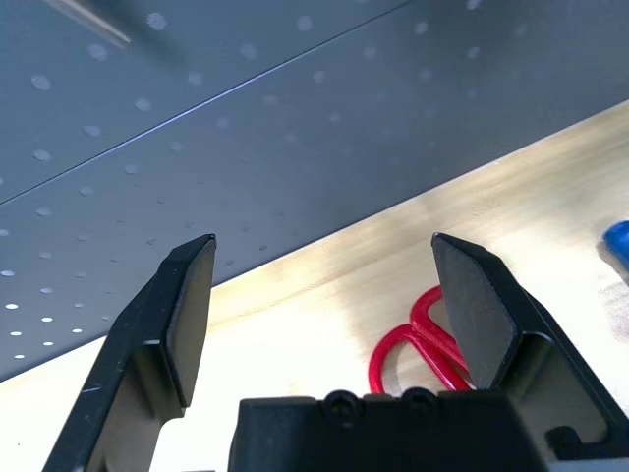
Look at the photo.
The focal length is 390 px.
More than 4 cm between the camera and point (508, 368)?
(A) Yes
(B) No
A
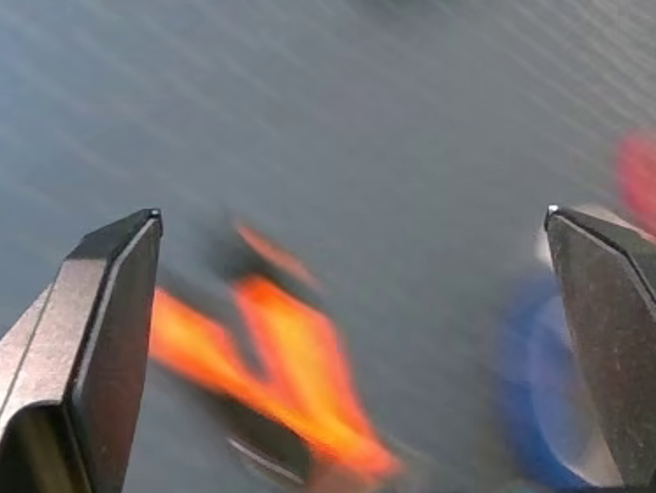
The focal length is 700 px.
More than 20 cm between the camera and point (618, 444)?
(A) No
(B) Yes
A
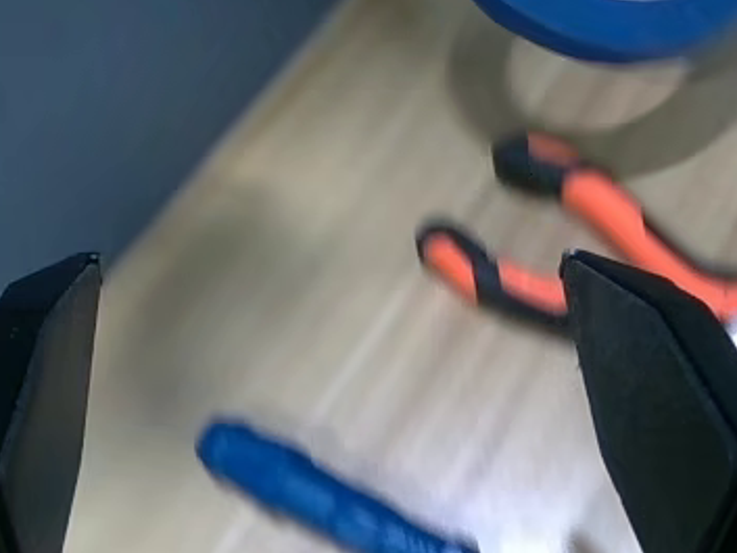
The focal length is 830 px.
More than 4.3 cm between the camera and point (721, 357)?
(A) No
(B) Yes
B
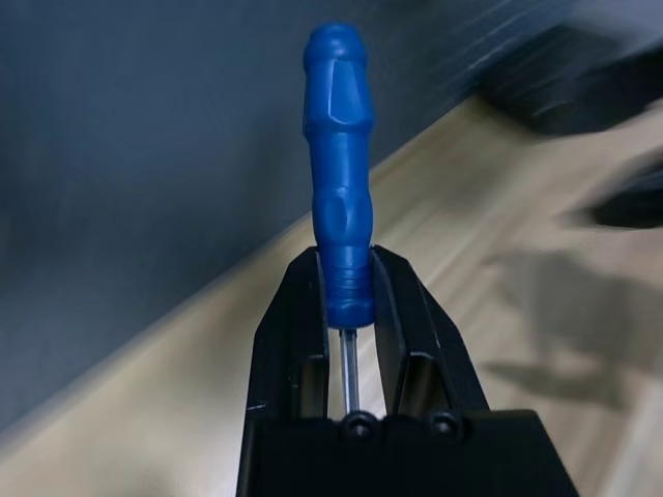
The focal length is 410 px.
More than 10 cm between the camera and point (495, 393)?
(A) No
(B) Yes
B
